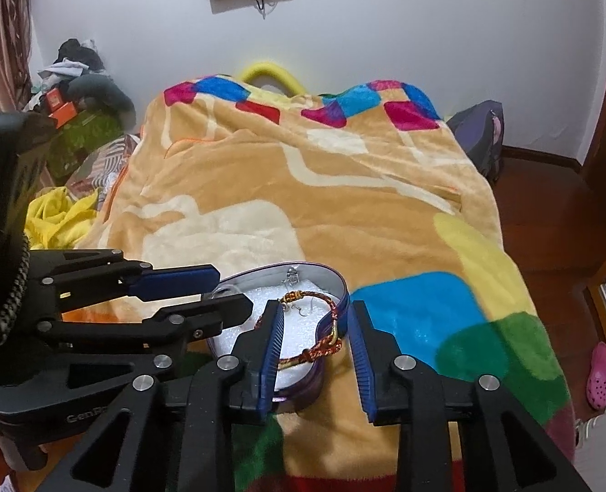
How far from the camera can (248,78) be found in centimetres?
123.4

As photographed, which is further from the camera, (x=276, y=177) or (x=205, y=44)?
(x=205, y=44)

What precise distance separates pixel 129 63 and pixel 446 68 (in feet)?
5.836

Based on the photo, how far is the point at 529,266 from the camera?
0.856 m

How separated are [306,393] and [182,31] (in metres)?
1.647

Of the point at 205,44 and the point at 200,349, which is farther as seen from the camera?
the point at 205,44

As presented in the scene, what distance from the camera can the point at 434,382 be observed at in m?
0.066

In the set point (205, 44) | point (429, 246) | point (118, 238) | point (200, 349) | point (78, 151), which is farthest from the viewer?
point (205, 44)

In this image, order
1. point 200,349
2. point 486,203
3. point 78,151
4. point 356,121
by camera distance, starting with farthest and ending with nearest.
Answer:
1. point 78,151
2. point 356,121
3. point 486,203
4. point 200,349

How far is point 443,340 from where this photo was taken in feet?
0.544

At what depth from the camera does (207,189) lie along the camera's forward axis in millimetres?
309

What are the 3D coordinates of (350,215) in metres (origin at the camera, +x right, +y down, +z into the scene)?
(0.046, -0.030, 0.269)

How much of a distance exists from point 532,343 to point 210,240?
306 millimetres

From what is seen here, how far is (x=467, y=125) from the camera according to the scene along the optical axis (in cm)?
108.4

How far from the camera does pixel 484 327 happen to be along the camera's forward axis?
16.8 cm

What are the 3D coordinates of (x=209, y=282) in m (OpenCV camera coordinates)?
(-0.058, 0.023, 0.168)

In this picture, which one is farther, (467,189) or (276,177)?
(467,189)

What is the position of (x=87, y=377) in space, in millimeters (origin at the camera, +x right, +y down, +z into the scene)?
(-74, 45, 67)

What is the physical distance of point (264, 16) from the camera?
3.289 ft

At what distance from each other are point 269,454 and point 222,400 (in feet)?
0.327

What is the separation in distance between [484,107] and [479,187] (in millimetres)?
991

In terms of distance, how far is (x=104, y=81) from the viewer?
1129 mm

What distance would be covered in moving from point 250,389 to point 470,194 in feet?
1.489
